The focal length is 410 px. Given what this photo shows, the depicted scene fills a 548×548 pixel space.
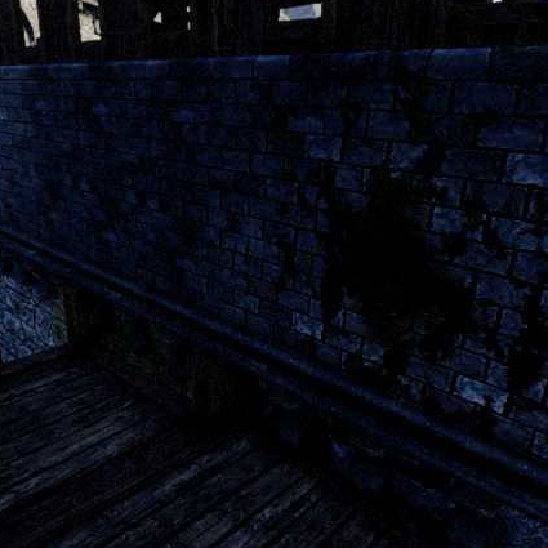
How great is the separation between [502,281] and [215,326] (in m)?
2.85

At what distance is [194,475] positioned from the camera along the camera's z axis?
4.30 meters

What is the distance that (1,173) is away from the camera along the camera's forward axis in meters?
7.47

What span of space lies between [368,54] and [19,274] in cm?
847

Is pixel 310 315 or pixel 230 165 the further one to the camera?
pixel 230 165

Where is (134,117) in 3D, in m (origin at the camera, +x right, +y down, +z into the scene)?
(-1.45, -1.66, 4.71)

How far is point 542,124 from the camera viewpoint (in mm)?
2179

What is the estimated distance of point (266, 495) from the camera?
404cm

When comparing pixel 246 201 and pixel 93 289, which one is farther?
pixel 93 289

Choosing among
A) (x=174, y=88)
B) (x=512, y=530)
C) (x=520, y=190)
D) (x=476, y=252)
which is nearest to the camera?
(x=520, y=190)

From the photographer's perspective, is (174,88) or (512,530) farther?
(174,88)

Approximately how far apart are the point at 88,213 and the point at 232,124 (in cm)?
296

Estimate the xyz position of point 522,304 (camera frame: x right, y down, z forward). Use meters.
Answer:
(1.55, 0.19, 2.40)

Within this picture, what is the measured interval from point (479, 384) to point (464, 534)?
1.64 metres

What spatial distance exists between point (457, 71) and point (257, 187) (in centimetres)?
184

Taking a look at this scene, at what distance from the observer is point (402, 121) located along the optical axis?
2716 millimetres

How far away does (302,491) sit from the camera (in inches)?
161

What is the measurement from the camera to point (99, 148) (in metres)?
5.30

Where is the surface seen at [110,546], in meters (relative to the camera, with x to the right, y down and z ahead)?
(-1.35, 2.29, 3.55)

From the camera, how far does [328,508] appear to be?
3.89 metres

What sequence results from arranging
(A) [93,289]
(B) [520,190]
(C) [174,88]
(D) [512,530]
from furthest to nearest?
(A) [93,289] > (C) [174,88] > (D) [512,530] > (B) [520,190]

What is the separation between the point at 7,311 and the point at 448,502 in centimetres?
1048

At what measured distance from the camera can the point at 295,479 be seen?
4256 mm
